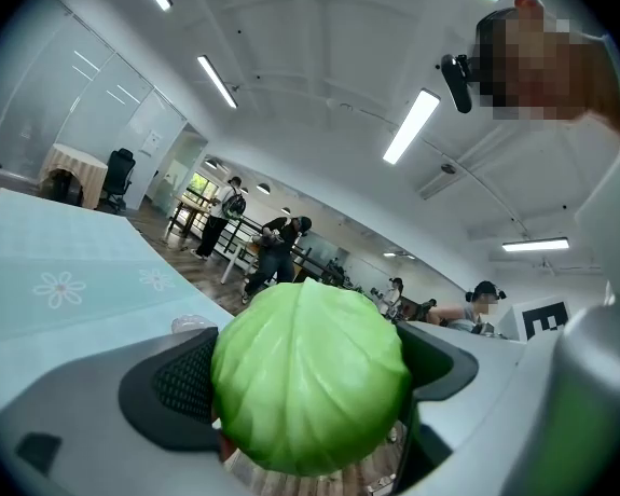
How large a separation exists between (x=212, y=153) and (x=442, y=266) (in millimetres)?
5973

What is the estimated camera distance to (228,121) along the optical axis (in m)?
3.247

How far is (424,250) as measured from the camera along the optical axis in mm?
2998

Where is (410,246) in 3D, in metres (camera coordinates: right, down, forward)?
(2.026, -0.036, 3.020)

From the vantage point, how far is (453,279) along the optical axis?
2.923 metres

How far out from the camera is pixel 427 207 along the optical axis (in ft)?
9.897

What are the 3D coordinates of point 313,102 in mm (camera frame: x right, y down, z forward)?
(81, -2739, 2487)

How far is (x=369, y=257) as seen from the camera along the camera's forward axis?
544.4 centimetres

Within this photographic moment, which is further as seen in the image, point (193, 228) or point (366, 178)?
point (193, 228)

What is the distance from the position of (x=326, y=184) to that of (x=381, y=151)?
4.284 ft

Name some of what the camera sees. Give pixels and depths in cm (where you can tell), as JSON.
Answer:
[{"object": "dish", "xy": [192, 324], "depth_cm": 40.9}, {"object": "cabbage", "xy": [308, 380]}]

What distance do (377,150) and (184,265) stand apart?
12.997 feet

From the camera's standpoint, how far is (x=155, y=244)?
1925mm

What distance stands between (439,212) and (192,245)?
5.214m

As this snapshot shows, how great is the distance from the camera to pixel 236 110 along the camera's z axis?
315.5 cm

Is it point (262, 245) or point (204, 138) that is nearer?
point (262, 245)

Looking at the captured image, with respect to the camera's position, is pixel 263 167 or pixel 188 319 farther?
pixel 263 167

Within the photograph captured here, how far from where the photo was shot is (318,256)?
220.78 inches
